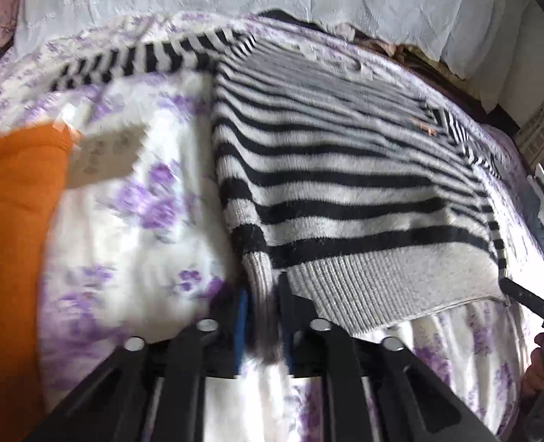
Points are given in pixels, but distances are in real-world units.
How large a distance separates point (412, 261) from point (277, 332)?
0.110m

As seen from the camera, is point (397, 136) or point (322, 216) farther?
point (397, 136)

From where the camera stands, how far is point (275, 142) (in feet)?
0.605

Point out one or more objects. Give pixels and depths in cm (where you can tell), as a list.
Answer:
- orange cloth (3,247)
- pale paper tag (106,155): 13.0 cm

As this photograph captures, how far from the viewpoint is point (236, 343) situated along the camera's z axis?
0.073 metres

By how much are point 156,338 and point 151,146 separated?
0.123 m

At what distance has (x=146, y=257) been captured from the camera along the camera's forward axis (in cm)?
10.4

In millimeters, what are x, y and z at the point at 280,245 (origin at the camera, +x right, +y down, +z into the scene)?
(5, 14, 134)

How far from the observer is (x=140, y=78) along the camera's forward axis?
0.638 ft

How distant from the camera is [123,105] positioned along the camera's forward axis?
0.533 ft

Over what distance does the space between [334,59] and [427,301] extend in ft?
1.547

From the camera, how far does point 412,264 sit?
0.145 meters

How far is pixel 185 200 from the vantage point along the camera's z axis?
128 millimetres

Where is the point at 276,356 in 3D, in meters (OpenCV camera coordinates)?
(0.003, 0.064, 0.098)

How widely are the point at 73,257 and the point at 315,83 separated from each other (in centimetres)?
33.1

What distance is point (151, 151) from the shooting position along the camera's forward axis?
141 millimetres

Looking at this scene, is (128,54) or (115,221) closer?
(115,221)

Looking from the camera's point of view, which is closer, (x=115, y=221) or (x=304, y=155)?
(x=115, y=221)
